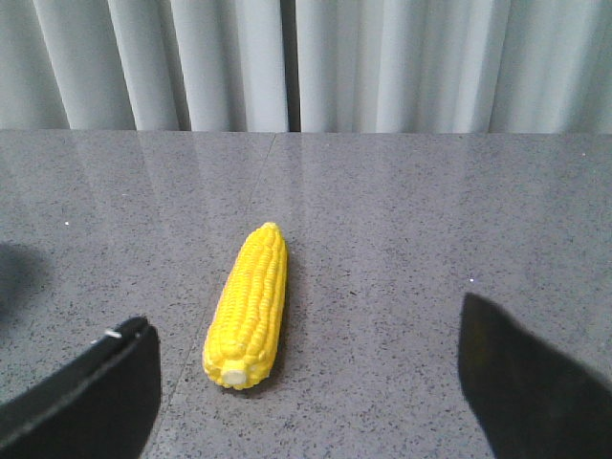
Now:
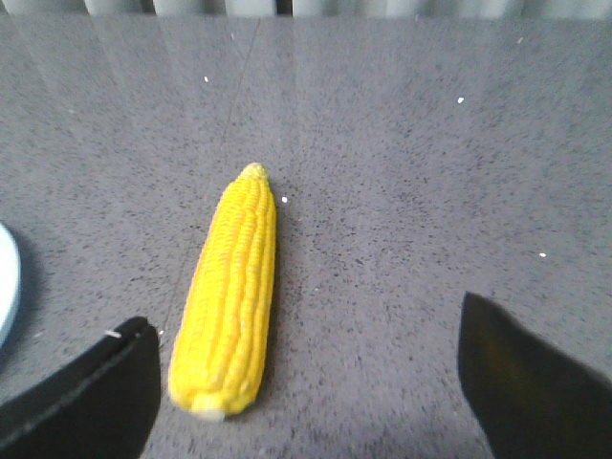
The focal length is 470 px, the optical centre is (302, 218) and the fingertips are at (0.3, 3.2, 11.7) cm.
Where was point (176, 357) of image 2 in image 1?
[210, 335]
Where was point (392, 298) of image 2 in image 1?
[379, 317]
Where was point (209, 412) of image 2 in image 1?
[234, 373]
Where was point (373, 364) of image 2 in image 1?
[363, 361]
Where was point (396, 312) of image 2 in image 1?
[382, 326]
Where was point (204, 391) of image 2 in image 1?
[231, 355]
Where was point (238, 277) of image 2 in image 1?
[258, 284]
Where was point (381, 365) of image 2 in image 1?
[370, 361]
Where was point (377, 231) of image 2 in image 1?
[367, 273]
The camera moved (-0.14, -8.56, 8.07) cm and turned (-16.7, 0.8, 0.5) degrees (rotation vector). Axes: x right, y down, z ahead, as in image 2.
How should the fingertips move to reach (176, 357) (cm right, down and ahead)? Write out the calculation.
Same point in image 1: (210, 335)
Lens distortion: small
Corrected for the turn = (210, 335) rotated by (16.7, -0.8, -0.5) degrees = (206, 197)
Parallax in y = 197 − 357 = -160 px
Pixels from centre = 197 − 218 = -21 px
Depth = (focal length × move down − pixels from centre × move ahead) / parallax = (470 × (-8.56) − (-21) × 8.07) / (-160) = (-4023.2 − (-169.47)) / (-160) = -3853.73 / (-160) = 24.1 cm
Right of the camera = (x − centre x) × depth / focal length = (176 − 302) × 24.1 / 470 = -6.5 cm
Down from the camera = (y − centre y) × depth / focal length = (357 − 218) × 24.1 / 470 = 7.1 cm
Offset = (right, down, depth) − fingertips = (-6.5, 7.1, 24.1) − (0.3, 3.2, 11.7) = (-6.8, 3.9, 12.4) cm
Is that point where the fingertips would close? no
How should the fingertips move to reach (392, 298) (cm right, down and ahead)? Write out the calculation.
Same point in image 1: (379, 317)
Lens distortion: small
Corrected for the turn = (379, 317) rotated by (16.7, -0.8, -0.5) degrees = (371, 178)
Parallax in y = 178 − 298 = -120 px
Pixels from centre = 178 − 218 = -40 px
Depth = (focal length × move down − pixels from centre × move ahead) / parallax = (470 × (-8.56) − (-40) × 8.07) / (-120) = (-4023.2 − (-322.8)) / (-120) = -3700.4 / (-120) = 30.8 cm
Right of the camera = (x − centre x) × depth / focal length = (392 − 302) × 30.8 / 470 = 5.9 cm
Down from the camera = (y − centre y) × depth / focal length = (298 − 218) × 30.8 / 470 = 5.2 cm
Offset = (right, down, depth) − fingertips = (5.9, 5.2, 30.8) − (0.3, 3.2, 11.7) = (5.6, 2.0, 19.1) cm
Is that point where the fingertips would close? no
